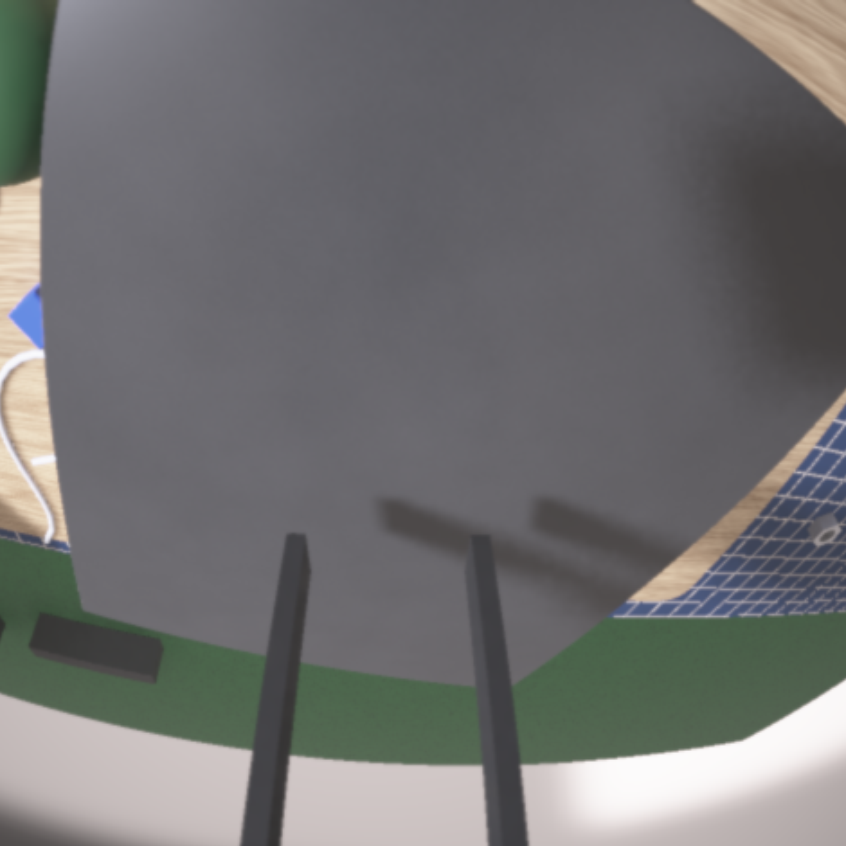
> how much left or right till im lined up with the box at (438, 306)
0.8 cm right
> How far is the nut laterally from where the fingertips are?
26.7 cm right
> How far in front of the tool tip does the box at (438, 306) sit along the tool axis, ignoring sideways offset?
1.4 cm
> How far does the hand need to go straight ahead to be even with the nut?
10.4 cm
